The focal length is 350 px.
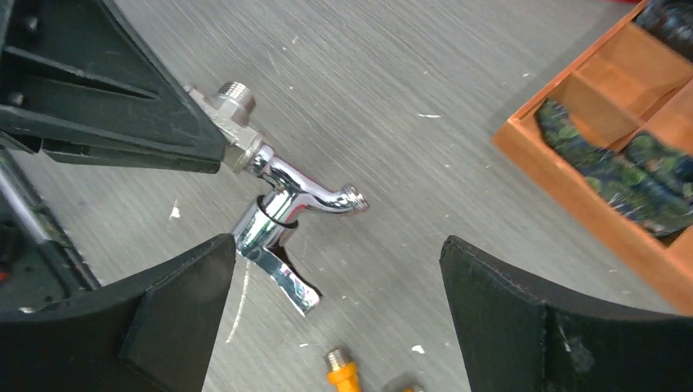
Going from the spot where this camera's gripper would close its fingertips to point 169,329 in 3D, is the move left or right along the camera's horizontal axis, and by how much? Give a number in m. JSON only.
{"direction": "left", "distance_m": 0.044}

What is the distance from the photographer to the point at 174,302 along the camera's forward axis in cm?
9.7

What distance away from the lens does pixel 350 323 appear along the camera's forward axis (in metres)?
0.333

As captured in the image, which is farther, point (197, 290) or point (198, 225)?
point (198, 225)

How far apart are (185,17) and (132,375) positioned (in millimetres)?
478

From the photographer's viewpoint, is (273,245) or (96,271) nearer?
(273,245)

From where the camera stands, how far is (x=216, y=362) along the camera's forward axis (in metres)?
0.328

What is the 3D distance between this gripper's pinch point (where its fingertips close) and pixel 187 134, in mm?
79

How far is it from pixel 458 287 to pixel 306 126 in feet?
0.984

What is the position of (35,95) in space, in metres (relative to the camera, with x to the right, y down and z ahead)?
(-0.114, -0.039, 0.130)

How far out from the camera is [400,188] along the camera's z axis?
1.206 feet

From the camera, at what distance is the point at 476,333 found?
0.109 m

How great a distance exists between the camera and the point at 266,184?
0.375 meters

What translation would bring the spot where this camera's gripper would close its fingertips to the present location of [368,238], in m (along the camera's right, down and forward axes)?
(0.029, 0.020, 0.205)

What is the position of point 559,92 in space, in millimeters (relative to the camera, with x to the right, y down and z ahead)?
(228, -113, 368)

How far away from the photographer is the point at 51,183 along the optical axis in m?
0.387

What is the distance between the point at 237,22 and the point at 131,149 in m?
0.356

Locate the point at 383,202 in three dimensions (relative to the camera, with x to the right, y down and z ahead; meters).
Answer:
(0.043, 0.003, 0.364)

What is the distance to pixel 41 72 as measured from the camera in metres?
0.128

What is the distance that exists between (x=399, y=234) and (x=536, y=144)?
5.98 inches

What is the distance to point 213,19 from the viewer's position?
1.442ft

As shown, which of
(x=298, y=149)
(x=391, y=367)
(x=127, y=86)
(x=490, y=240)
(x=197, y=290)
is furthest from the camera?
(x=298, y=149)

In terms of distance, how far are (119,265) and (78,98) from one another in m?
0.276

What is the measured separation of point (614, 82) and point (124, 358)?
0.496 m

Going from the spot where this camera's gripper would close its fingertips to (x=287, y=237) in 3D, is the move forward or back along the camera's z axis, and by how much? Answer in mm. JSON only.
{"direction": "forward", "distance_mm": 48}

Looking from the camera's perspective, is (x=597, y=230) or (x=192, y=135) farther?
(x=597, y=230)

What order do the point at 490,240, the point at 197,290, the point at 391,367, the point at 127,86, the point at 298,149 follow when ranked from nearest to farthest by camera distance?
the point at 197,290 < the point at 127,86 < the point at 391,367 < the point at 490,240 < the point at 298,149
